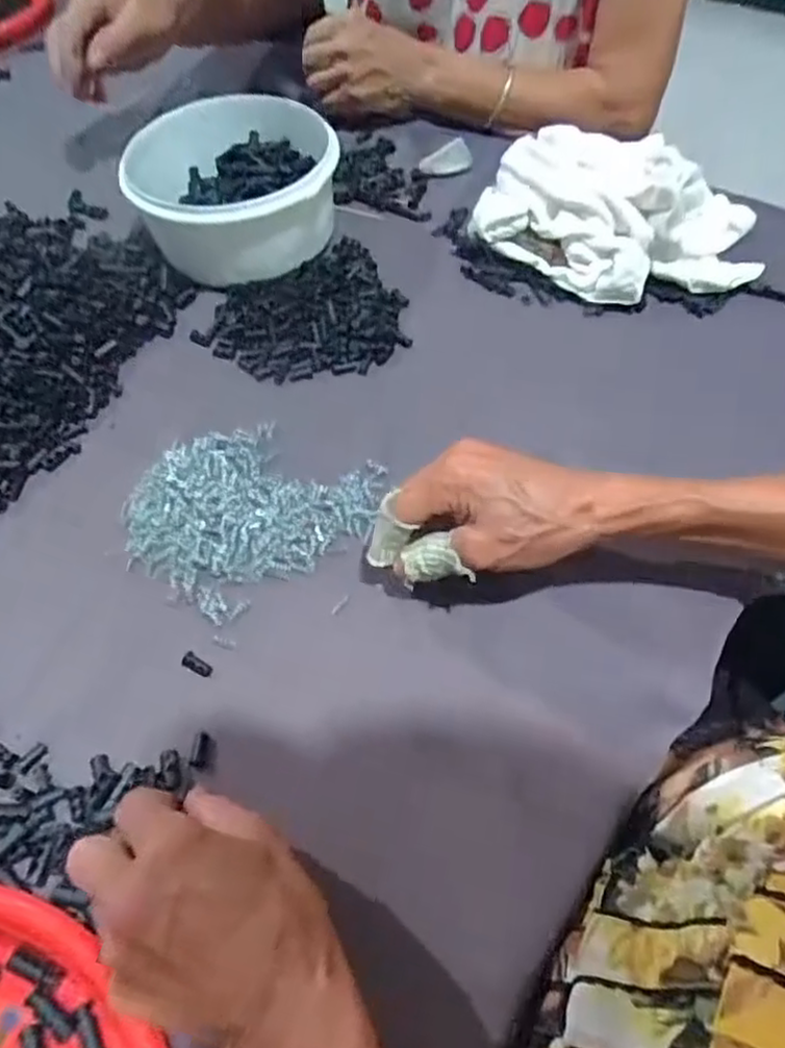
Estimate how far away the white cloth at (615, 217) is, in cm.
53.7
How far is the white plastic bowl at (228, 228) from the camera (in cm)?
56.8
